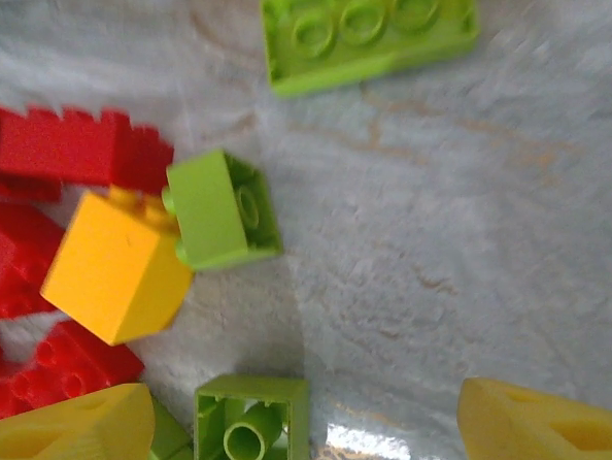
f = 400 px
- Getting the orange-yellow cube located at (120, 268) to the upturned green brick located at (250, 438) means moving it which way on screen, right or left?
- right
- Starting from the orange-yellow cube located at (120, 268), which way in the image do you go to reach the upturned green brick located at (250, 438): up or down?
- down
